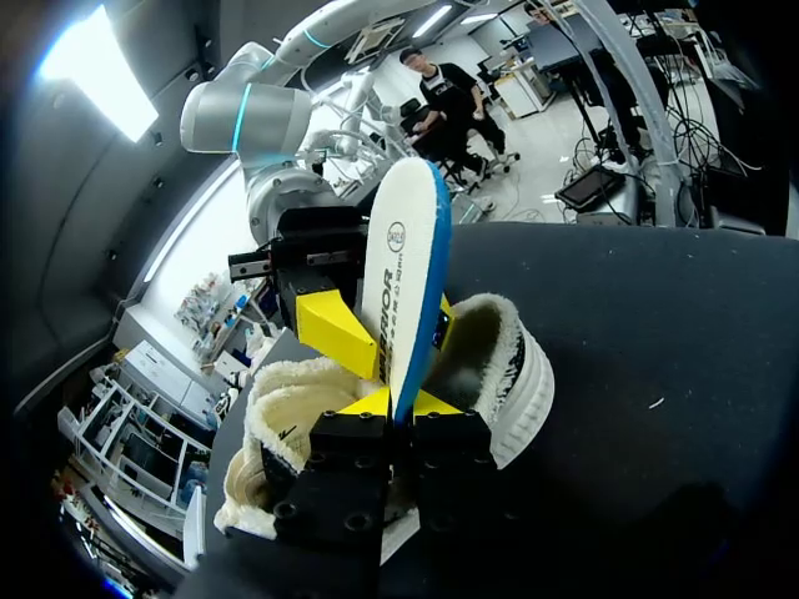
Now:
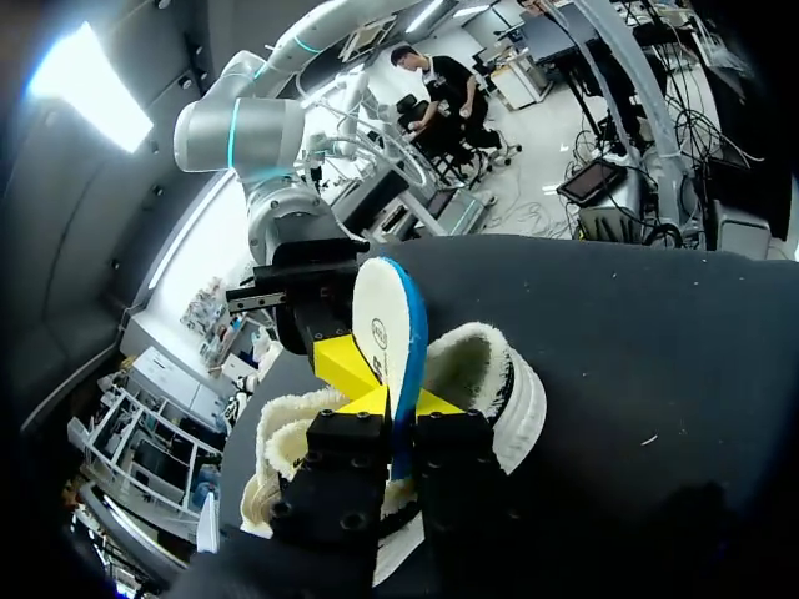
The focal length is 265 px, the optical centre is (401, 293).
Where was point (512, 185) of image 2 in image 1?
[511, 192]
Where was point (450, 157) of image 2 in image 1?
[450, 162]
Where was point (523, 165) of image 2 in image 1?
[522, 173]
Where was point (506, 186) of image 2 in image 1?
[504, 193]
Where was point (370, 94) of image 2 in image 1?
[374, 95]
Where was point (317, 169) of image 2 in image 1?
[319, 165]
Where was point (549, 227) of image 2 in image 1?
hidden
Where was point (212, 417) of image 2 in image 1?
[203, 414]
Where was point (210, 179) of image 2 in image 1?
[211, 174]
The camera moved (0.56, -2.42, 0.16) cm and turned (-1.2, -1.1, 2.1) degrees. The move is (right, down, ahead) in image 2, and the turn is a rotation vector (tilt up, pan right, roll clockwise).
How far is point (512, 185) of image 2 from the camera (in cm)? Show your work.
Same point in image 1: (511, 192)
Lens distortion: too large to triangulate
Depth ≈ 185.2 cm
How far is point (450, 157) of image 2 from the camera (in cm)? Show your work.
Same point in image 1: (450, 162)
Lens distortion: too large to triangulate
Depth ≈ 240.8 cm
